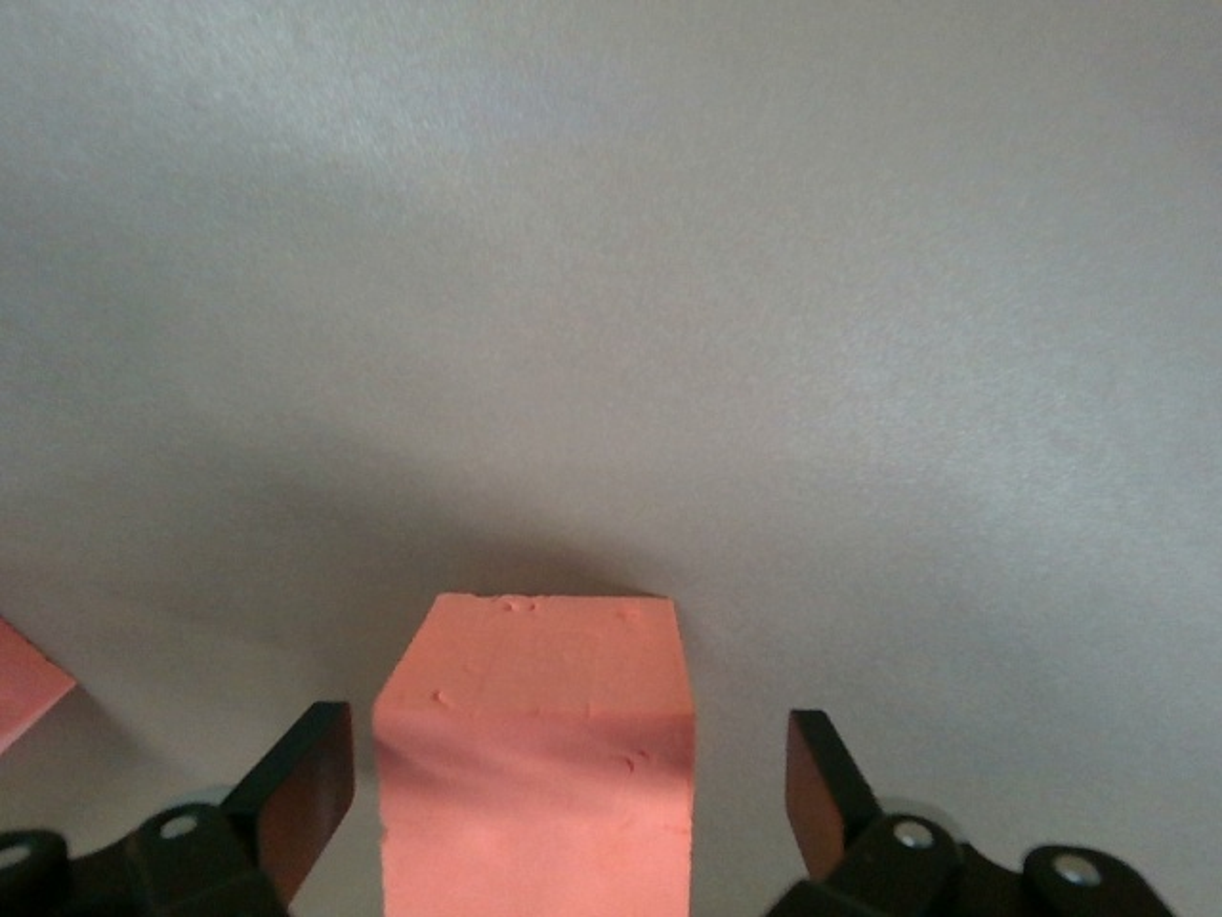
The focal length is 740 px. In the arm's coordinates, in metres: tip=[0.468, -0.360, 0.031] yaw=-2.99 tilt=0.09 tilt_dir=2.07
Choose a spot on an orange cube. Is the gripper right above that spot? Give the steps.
Orange cube: pixel (535, 755)
Spot straight below the gripper: (570, 746)
Error right in the picture ~ -0.005 m
Error up in the picture ~ 0.012 m
Picture right, in the arm's axes = (cos(yaw), sin(yaw)) = (cos(-2.99), sin(-2.99)) = (-0.989, -0.151)
Picture up, in the arm's axes = (-sin(yaw), cos(yaw)) = (0.151, -0.989)
Move = error right * picture right + error up * picture up = -0.005 * (-0.989, -0.151) + 0.012 * (0.151, -0.989) = (0.007, -0.011) m
Goal = tip + move = (0.468, -0.360) + (0.007, -0.011) = (0.475, -0.371) m
Distance to move = sqrt(0.007**2 + (-0.011)**2) = 0.013 m
Lined up (within 0.02 m)? 0.013 < 0.02, so yes
